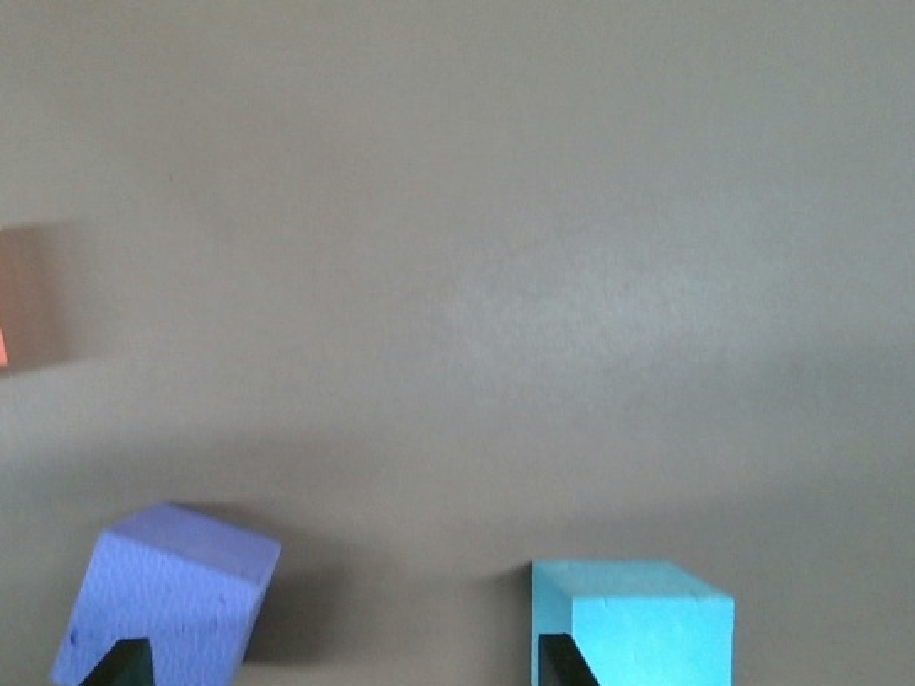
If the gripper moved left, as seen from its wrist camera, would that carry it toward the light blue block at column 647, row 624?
no

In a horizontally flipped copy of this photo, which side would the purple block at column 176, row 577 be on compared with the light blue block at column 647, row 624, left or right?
right

